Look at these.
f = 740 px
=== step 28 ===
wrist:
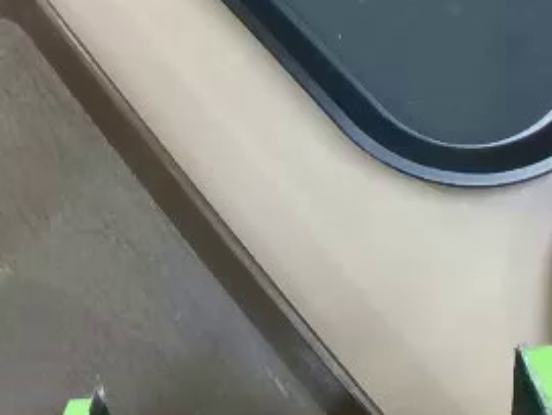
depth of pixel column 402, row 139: 24.4 cm
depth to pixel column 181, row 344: 24.9 cm
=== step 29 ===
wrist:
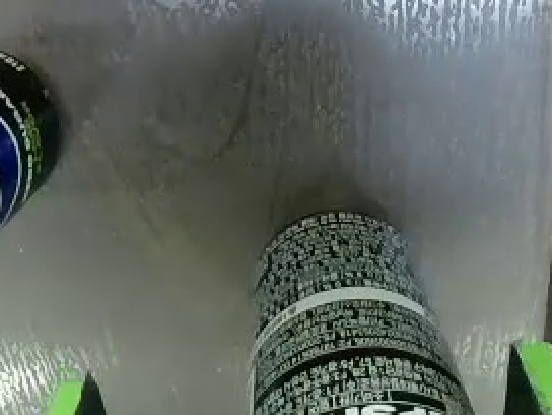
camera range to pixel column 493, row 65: 21.4 cm
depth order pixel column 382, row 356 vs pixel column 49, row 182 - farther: pixel column 49, row 182
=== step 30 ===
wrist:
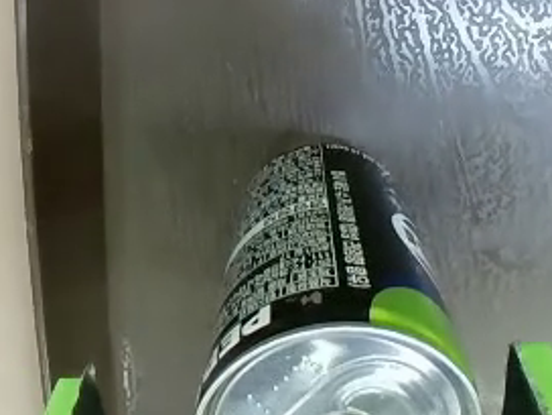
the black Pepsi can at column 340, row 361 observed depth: 12.0 cm
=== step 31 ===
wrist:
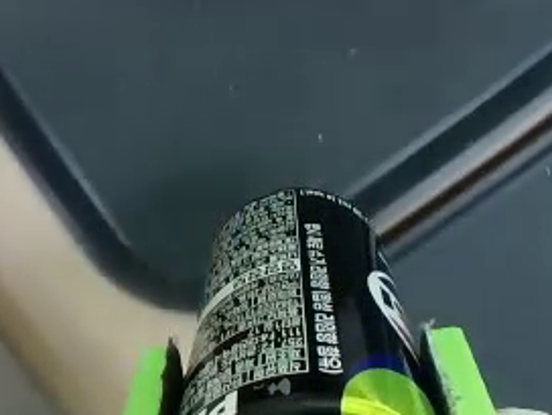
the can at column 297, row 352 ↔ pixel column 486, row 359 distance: 24.1 cm
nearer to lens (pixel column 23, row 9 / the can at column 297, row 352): the can at column 297, row 352
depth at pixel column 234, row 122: 30.9 cm
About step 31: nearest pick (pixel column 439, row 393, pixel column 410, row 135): pixel column 439, row 393
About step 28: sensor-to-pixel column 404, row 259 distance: 24.4 cm
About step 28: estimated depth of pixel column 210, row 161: 25.8 cm
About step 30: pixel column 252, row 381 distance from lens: 12.1 cm
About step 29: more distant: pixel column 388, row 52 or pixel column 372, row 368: pixel column 388, row 52
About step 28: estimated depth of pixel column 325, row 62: 25.0 cm
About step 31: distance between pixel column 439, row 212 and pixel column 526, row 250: 4.8 cm
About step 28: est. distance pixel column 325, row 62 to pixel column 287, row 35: 1.7 cm
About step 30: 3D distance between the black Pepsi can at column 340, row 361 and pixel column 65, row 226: 12.8 cm
